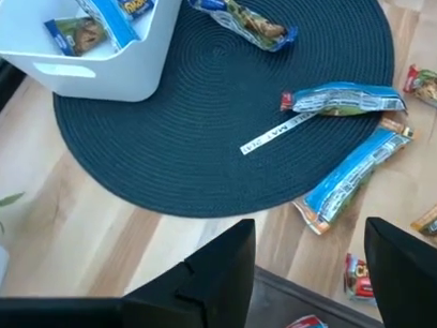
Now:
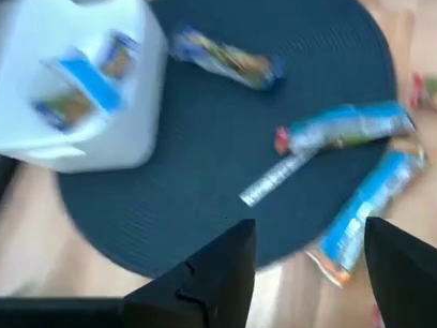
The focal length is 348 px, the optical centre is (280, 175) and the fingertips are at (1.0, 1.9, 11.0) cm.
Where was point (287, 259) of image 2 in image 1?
[273, 207]
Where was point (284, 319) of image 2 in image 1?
[263, 261]
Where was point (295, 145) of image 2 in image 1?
[295, 106]
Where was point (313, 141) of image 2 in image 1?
[312, 105]
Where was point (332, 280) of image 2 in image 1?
[312, 228]
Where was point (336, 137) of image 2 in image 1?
[334, 105]
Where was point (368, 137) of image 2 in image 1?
[363, 110]
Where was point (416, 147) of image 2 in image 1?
[402, 126]
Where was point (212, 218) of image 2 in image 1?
[207, 160]
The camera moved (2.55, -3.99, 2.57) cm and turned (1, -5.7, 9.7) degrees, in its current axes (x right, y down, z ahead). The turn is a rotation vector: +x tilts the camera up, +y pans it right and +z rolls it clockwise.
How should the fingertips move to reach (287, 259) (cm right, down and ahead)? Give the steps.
In image 1: (273, 207)
Lens distortion: small
Without the rotation = (273, 207) rotated by (-1, 5.7, -9.7) degrees = (314, 211)
Parallax in y = 211 - 259 = -48 px
Pixels from centre = 211 - 175 = 36 px
Depth = (focal length * move down - pixels from centre * move ahead) / parallax = (348 * (-3.99) - 36 * 2.57) / (-48) = (-1388.52 - 92.52) / (-48) = -1481.04 / (-48) = 30.9 cm
Right of the camera = (x - centre x) * depth / focal length = (287 - 280) * 30.9 / 348 = 0.6 cm
Down from the camera = (y - centre y) * depth / focal length = (259 - 175) * 30.9 / 348 = 7.5 cm
Offset = (right, down, depth) - fingertips = (0.6, 7.5, 30.9) - (1.0, 1.9, 11.0) = (-0.4, 5.6, 19.9) cm
Would the fingertips close on that exact spot? no
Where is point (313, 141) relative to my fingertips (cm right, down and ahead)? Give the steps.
In image 1: (312, 105)
Lens distortion: small
Without the rotation = (312, 105) rotated by (-1, 5.7, -9.7) degrees = (335, 103)
Parallax in y = 103 - 141 = -38 px
Pixels from centre = 103 - 175 = -72 px
Depth = (focal length * move down - pixels from centre * move ahead) / parallax = (348 * (-3.99) - (-72) * 2.57) / (-38) = (-1388.52 - (-185.04)) / (-38) = -1203.48 / (-38) = 31.7 cm
Right of the camera = (x - centre x) * depth / focal length = (313 - 280) * 31.7 / 348 = 3.0 cm
Down from the camera = (y - centre y) * depth / focal length = (141 - 175) * 31.7 / 348 = -3.1 cm
Offset = (right, down, depth) - fingertips = (3.0, -3.1, 31.7) - (1.0, 1.9, 11.0) = (2.0, -5.0, 20.7) cm
Would the fingertips close on that exact spot? no
